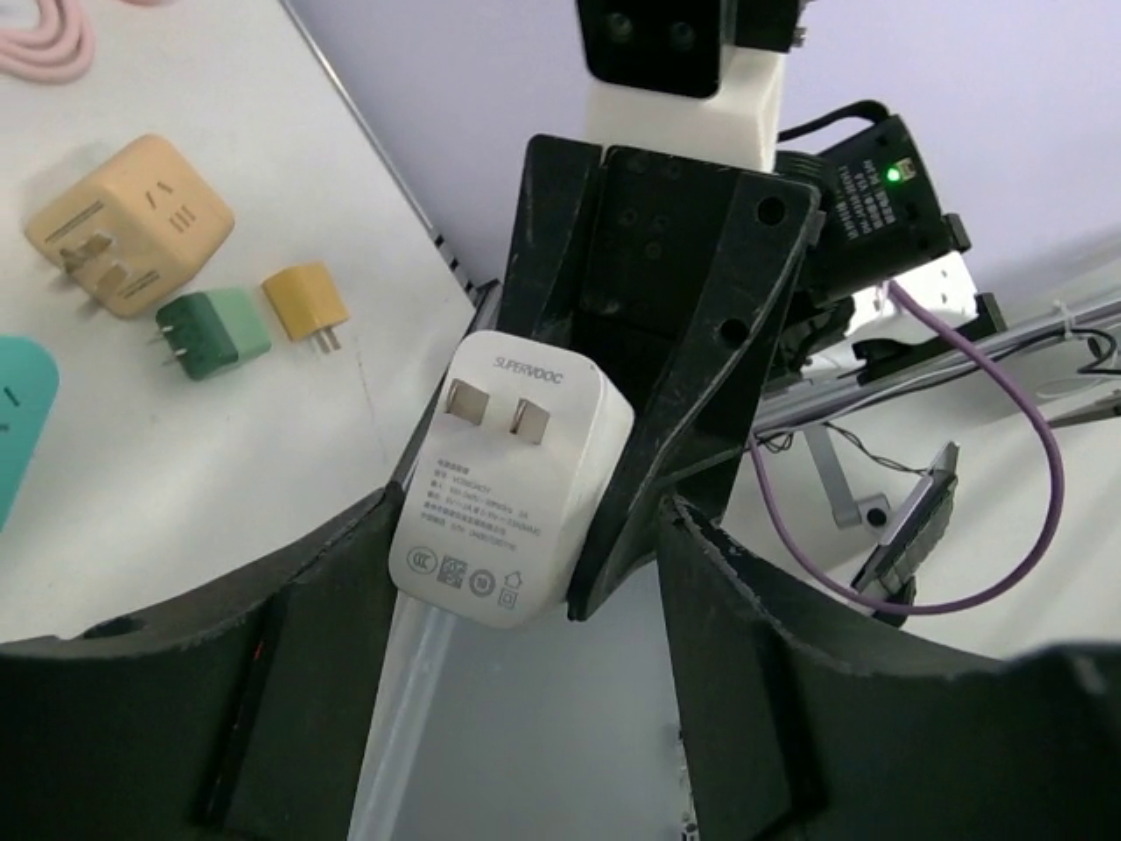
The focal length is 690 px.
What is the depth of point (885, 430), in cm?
82.9
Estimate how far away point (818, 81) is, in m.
0.630
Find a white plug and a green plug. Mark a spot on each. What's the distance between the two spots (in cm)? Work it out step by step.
White plug: pixel (522, 445), depth ≈ 12.8 cm
Green plug: pixel (212, 328), depth ≈ 35.3 cm
Gap across the image ≈ 18.1 cm
Depth gap = 35.3 − 12.8 = 22.5 cm
Distance = √(gap across the image² + depth gap²) = √(18.1² + 22.5²) = 28.9 cm
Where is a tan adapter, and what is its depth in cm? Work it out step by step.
Location: (142, 223)
Edge pixels: (75, 280), (196, 171)
Size in pixels = √((196 − 75)² + (280 − 171)²) = 163 px
True size ≈ 7.6 cm
Depth = focal length × true size ÷ size in pixels = 690 × 7.6 ÷ 163 = 32.2 cm
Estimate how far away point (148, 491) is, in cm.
31.9
